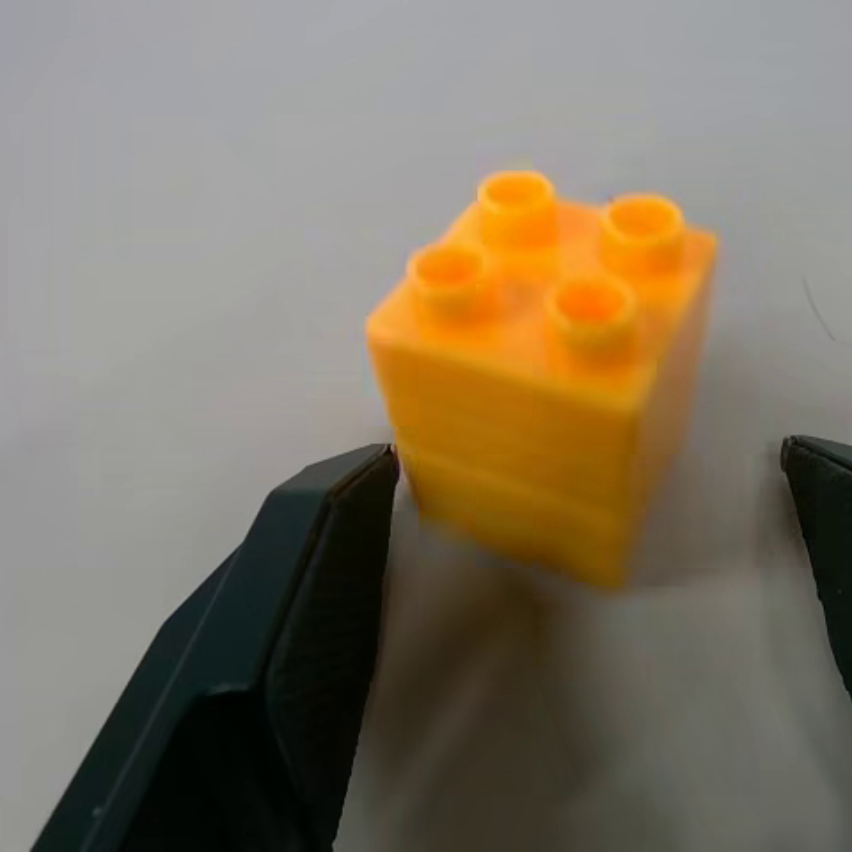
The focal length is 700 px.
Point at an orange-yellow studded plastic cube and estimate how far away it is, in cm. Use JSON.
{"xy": [535, 341], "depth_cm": 7.6}
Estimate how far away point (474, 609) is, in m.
0.096
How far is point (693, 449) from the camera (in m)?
0.110
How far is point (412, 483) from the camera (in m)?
0.095
